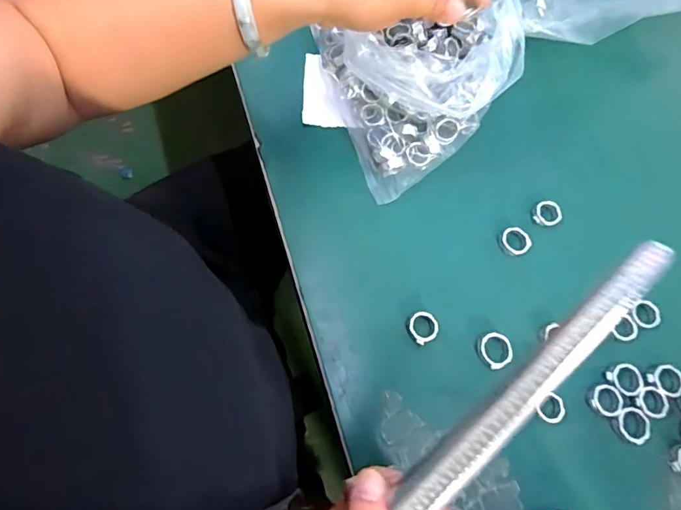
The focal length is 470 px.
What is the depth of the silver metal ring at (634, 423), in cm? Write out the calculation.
Edge pixels: (634, 407), (634, 445)
Real span ~ 2.6 cm
Span in pixels = 445 - 407 = 38 px
Depth = focal length * real span / span in pixels = 470 * 2.6 / 38 = 32.2 cm
